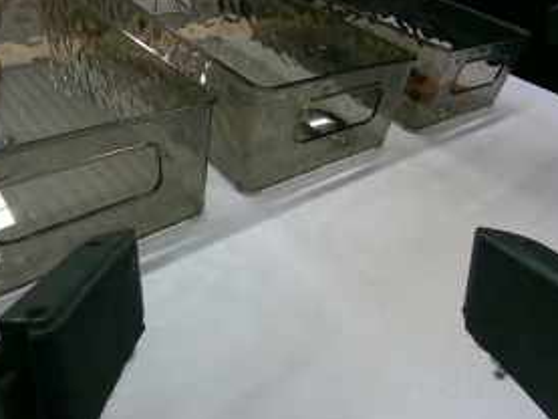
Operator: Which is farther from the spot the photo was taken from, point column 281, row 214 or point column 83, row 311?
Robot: Point column 281, row 214
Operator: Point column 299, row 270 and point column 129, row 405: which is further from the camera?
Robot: Point column 299, row 270
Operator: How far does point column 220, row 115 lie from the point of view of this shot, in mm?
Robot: 281 mm
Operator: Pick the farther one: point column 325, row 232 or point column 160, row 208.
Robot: Point column 325, row 232
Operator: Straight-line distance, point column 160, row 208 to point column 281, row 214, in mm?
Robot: 79 mm
